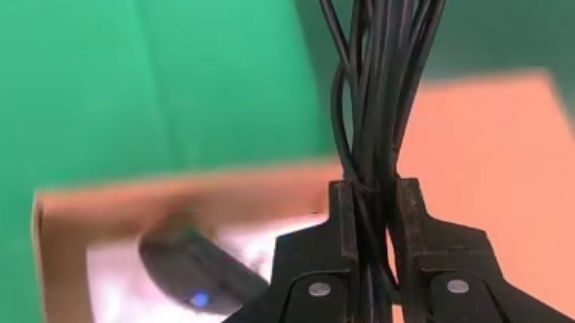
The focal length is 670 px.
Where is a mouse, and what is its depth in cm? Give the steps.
Location: (200, 274)
Endpoints: (175, 300), (217, 245)
Size in pixels = √((217 − 175)² + (300 − 245)²) = 69 px
Physical size ≈ 3.5 cm
Depth = focal length × physical size / size in pixels = 670 × 3.5 / 69 = 34.0 cm
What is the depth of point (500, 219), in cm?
39.7
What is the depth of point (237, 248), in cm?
38.0
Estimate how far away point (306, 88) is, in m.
0.463
